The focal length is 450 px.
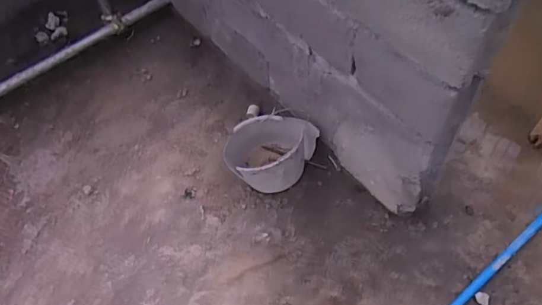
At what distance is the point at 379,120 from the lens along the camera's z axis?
1.197m

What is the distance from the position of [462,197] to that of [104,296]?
3.878 feet

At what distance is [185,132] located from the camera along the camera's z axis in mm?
1696

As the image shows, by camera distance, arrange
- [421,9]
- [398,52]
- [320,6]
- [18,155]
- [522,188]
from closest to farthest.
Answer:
1. [421,9]
2. [398,52]
3. [320,6]
4. [522,188]
5. [18,155]

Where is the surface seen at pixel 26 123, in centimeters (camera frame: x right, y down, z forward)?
(-95.3, -11.5, 177.1)

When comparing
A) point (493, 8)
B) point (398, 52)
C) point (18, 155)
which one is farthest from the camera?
point (18, 155)

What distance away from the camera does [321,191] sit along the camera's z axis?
1.526m

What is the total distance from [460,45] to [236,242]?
92.3cm

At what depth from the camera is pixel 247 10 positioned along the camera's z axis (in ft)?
4.718

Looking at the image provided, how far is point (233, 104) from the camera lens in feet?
5.561

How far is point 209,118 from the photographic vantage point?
169.8 centimetres

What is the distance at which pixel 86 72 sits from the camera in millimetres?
1857

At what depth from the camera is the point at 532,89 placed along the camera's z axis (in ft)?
5.107

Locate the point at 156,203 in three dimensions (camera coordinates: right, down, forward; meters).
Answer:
(-0.395, 0.177, 1.560)

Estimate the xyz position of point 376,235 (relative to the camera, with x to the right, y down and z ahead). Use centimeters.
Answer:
(33.4, 26.1, 142.8)

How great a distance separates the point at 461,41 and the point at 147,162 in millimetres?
1176

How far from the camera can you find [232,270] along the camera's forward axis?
4.643ft

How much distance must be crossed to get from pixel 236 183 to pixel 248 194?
0.062 metres

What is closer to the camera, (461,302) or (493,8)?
(493,8)

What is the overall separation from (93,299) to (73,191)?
1.332 ft

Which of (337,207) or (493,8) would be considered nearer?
(493,8)

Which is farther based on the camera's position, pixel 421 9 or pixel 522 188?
pixel 522 188

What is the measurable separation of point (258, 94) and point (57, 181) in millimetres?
792
